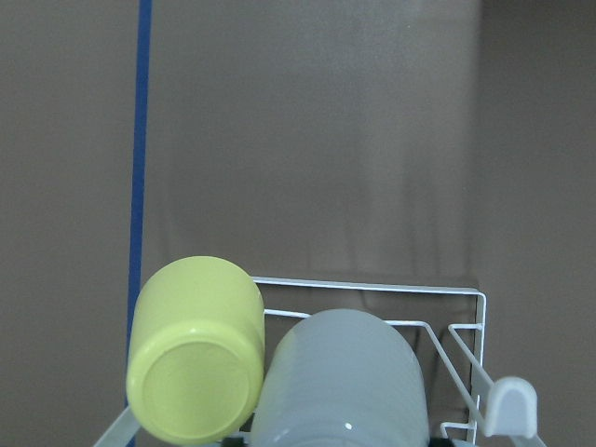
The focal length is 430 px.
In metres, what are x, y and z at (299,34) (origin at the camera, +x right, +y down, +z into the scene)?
(0.000, -0.142, 0.327)

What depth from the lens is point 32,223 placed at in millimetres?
351

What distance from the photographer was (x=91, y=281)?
351mm

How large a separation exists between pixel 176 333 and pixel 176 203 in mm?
180

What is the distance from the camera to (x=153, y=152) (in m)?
0.341

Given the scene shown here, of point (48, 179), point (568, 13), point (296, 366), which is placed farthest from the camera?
point (48, 179)

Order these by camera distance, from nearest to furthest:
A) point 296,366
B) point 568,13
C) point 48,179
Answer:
point 296,366 < point 568,13 < point 48,179

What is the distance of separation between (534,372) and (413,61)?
0.256 meters

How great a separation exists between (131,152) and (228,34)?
4.68 inches

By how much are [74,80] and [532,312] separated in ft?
1.315

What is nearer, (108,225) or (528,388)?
(528,388)

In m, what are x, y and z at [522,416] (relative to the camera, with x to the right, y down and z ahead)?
(0.092, 0.080, 0.177)

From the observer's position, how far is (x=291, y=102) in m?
0.331

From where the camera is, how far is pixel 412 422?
0.154 m

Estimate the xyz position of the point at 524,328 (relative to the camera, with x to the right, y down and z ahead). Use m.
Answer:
(0.174, 0.082, 0.331)

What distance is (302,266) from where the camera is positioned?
1.111ft

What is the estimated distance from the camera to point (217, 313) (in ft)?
0.614

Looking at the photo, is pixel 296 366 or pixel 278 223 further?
pixel 278 223

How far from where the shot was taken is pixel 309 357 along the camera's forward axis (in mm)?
175

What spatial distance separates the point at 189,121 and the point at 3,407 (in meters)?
0.290

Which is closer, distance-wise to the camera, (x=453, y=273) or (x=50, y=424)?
(x=453, y=273)

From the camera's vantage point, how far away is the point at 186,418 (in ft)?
0.600

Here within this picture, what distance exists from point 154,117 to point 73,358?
21.0 cm
